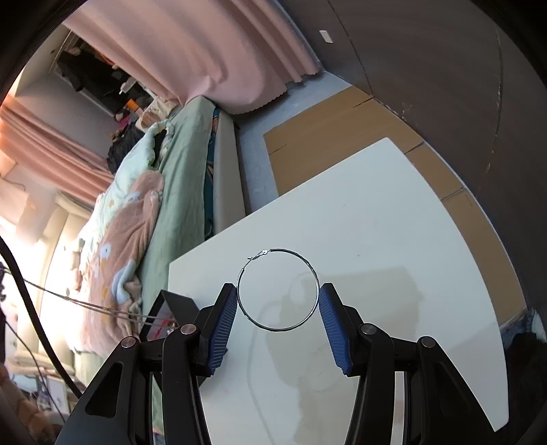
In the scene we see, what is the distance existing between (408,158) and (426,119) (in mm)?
179

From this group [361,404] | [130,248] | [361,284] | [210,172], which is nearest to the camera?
[361,404]

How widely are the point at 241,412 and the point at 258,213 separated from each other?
0.898ft

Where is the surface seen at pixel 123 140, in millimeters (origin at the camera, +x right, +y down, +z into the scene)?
(-1395, -869, 1399)

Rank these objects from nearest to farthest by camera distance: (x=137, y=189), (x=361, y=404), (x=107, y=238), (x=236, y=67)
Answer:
1. (x=361, y=404)
2. (x=107, y=238)
3. (x=137, y=189)
4. (x=236, y=67)

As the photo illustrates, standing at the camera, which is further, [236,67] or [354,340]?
[236,67]

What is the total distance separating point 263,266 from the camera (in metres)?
0.26

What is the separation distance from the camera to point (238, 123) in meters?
1.50

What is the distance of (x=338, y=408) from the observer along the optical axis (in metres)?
0.14

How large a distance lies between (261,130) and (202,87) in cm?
53.2

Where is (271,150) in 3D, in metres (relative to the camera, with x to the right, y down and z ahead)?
(-0.031, -0.488, 1.132)

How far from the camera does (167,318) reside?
0.942ft

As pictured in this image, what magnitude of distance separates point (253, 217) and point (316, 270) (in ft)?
0.44

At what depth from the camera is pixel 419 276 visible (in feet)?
0.52

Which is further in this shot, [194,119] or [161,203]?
[194,119]

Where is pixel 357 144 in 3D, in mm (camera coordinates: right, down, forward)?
(353, -397, 812)

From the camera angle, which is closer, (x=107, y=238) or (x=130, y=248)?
(x=130, y=248)

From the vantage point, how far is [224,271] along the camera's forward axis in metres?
0.30

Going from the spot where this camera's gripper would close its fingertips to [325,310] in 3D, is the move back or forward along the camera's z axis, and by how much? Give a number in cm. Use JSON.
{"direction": "back", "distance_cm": 2.8}

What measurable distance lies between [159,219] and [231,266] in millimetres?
370

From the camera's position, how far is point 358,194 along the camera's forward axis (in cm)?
22.6

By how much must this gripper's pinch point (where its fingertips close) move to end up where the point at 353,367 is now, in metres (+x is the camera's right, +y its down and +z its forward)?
(0.026, 0.010, -0.068)

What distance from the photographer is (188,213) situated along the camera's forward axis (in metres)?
0.54

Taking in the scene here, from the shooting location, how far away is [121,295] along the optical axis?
15.38 inches

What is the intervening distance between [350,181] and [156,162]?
33.36 inches

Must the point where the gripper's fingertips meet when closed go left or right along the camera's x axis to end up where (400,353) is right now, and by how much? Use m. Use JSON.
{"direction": "right", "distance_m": 0.047}

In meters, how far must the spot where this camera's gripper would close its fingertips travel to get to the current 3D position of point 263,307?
0.12
